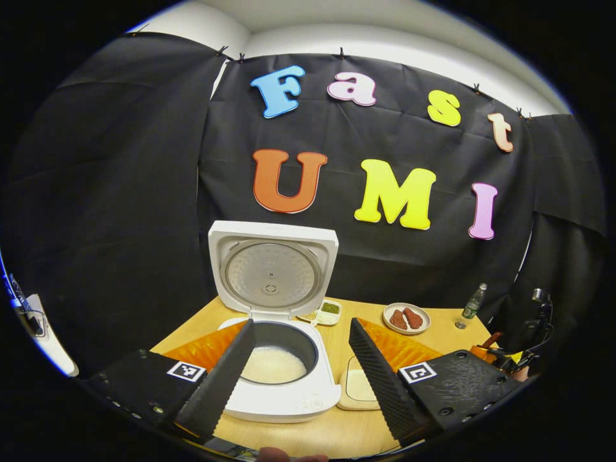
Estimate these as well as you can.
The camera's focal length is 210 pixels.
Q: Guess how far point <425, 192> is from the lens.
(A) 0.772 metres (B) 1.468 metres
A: A
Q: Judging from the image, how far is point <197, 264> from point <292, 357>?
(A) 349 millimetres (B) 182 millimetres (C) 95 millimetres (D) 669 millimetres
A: D
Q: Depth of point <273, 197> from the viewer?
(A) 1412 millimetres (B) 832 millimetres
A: B
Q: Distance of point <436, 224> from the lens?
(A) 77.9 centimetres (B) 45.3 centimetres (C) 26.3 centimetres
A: A
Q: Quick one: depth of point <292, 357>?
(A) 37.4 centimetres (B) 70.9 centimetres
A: A
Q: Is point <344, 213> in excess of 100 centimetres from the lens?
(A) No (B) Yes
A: A
